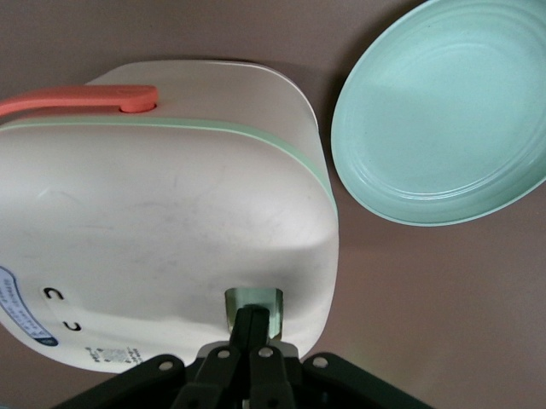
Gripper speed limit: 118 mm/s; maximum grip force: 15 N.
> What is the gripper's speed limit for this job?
The gripper's speed limit is 118 mm/s.
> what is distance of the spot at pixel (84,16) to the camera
25.0 cm
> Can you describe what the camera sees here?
A white, rounded appliance with a red-orange handle and a pale green trim line sits on a brownish surface. A round mint-green plate or shallow dish lies to its right. Black gripper parts reach in from the bottom edge, close to a pale green tab on the front of the appliance.
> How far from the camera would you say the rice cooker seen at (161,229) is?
12.6 cm
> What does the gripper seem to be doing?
It seems to be reaching for the tab on the front of the white appliance, perhaps to open it.
